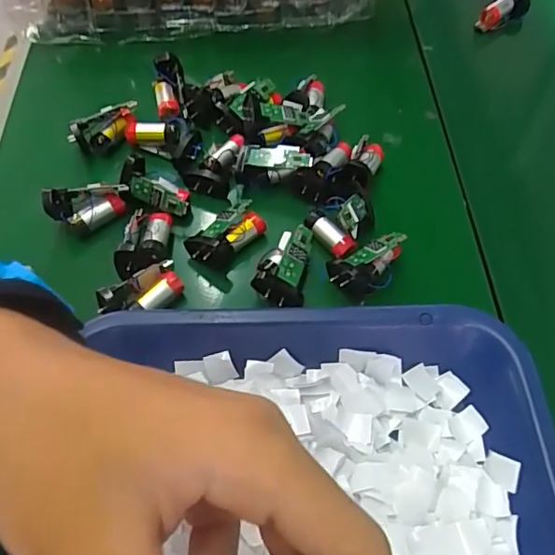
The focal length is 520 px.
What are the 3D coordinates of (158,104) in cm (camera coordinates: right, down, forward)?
(-9.3, -13.5, 40.3)

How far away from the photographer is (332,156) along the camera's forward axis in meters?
0.365

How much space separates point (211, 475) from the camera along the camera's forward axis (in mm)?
122

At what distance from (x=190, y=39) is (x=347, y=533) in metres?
0.446

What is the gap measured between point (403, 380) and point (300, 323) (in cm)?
6.8

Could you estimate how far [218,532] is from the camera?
162 mm

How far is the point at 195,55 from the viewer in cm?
49.8

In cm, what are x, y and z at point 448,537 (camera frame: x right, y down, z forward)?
(7.9, 12.0, 23.9)

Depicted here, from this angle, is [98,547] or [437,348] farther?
[437,348]

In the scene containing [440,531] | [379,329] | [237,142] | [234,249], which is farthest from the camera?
[237,142]

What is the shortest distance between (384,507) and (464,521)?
3.7 cm

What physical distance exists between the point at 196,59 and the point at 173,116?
0.472 feet

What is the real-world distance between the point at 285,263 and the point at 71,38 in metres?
0.300

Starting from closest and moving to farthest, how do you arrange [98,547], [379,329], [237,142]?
[98,547] < [379,329] < [237,142]

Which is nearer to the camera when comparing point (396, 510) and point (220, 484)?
point (220, 484)

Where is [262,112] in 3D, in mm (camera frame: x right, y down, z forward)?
(-11, -116, 364)

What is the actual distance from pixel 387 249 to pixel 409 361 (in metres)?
0.071

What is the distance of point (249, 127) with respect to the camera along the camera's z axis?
0.367 meters

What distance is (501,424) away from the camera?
0.266 meters

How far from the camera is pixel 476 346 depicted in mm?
282

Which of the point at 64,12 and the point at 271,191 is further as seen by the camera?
the point at 64,12

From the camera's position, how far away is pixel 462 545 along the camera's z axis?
9.28 inches

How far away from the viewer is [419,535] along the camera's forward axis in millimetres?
244
